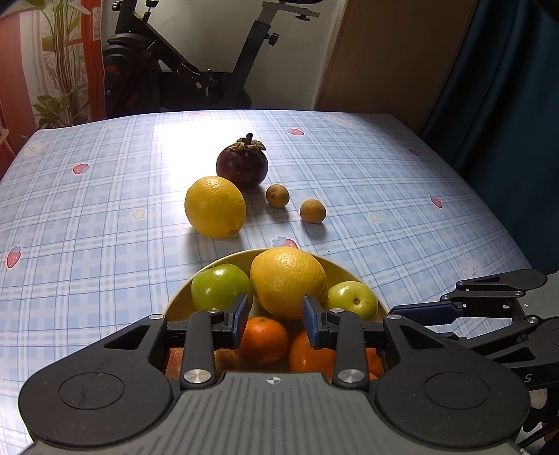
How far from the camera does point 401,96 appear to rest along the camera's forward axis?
551 millimetres

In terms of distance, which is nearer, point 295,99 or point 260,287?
point 260,287

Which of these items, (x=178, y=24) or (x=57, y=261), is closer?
(x=57, y=261)

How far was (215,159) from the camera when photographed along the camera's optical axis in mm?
323

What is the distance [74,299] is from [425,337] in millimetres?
255

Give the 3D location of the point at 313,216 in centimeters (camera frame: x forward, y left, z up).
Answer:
(27.5, -4.1, 2.5)

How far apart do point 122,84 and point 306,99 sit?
853 millimetres

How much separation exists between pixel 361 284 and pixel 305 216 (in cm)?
10.5

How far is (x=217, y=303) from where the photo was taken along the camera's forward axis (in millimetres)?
165

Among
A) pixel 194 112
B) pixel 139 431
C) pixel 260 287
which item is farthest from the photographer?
pixel 194 112

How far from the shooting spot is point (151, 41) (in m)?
0.704

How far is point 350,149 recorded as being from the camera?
408 millimetres

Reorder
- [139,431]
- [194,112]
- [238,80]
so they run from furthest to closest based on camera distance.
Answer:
[238,80]
[194,112]
[139,431]

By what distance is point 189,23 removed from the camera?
89.5cm

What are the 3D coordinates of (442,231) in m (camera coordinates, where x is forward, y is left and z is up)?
(0.327, -0.244, 0.012)

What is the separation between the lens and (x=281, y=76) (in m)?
1.062

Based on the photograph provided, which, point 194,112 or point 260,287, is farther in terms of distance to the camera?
point 194,112

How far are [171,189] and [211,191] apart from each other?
0.084 metres

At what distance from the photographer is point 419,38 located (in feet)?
1.378

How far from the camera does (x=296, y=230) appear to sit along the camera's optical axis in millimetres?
275

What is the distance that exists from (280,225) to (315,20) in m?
1.054

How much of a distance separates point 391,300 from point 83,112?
3.537 ft

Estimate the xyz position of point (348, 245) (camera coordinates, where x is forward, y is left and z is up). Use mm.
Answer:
(276, -79, -6)
